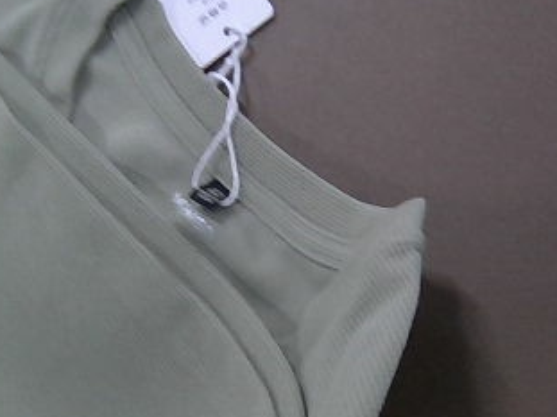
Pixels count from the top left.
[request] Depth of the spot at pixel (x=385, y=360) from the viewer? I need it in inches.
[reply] about 9.1 in
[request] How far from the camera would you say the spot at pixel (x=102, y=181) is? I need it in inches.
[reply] about 13.4 in
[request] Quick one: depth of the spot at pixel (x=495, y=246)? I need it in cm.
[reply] about 30.6 cm
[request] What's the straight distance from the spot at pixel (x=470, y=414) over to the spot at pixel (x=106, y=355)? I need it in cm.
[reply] about 14.1 cm
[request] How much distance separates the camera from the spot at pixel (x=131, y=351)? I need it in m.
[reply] about 0.321 m
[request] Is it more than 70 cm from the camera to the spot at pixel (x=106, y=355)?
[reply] nope
